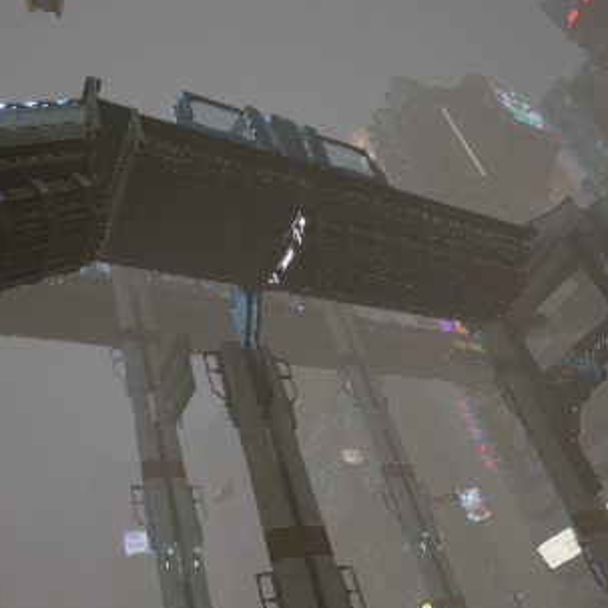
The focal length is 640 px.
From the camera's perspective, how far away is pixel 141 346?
3717 cm

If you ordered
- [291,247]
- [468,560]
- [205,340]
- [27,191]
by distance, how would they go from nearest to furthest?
[27,191] < [291,247] < [205,340] < [468,560]

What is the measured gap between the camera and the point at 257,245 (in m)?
24.7

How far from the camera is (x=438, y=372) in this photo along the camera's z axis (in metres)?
58.3

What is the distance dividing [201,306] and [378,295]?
20.3 m

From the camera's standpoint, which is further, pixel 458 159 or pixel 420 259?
pixel 458 159

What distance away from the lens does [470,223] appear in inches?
1108

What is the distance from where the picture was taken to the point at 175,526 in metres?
29.7

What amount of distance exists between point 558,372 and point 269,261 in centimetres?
1666

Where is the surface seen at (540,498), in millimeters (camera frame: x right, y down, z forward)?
(22047, 18142, 57176)

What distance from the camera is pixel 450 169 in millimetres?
75849

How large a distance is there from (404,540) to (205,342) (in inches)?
1593

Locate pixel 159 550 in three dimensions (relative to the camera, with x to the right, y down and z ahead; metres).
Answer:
(-6.81, 11.65, 28.63)

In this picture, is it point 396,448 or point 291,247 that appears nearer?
point 291,247

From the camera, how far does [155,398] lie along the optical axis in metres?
35.2

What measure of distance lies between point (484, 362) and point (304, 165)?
28.4m

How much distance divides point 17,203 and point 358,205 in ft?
39.5

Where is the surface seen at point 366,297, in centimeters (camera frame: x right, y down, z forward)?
(255, -6, 2663)

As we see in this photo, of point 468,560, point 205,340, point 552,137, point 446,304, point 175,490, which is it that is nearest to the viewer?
point 446,304

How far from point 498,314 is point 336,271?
9387 mm

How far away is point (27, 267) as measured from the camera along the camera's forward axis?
19.0 m

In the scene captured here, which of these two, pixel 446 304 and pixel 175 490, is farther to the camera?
pixel 175 490

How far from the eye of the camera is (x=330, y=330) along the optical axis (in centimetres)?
4722
